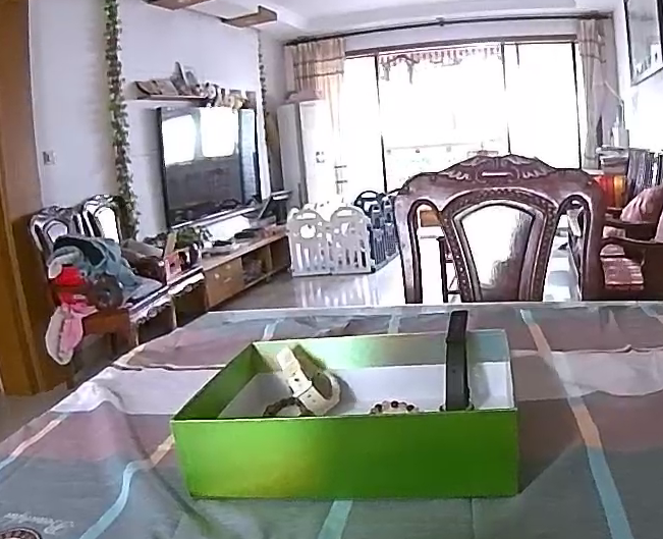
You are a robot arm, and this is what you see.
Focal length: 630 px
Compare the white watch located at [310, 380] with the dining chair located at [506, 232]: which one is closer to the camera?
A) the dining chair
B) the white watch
B

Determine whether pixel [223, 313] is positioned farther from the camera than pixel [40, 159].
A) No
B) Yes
A

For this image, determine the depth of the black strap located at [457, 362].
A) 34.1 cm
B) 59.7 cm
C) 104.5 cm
B

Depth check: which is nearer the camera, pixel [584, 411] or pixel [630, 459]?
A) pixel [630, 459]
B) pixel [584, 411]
A

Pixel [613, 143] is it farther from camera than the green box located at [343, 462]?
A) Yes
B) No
A

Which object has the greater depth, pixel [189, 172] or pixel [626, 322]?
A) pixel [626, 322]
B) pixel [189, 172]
B

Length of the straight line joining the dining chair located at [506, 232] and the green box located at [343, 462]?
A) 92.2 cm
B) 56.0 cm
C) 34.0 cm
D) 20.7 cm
A

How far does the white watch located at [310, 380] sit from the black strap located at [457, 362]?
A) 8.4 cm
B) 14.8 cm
B

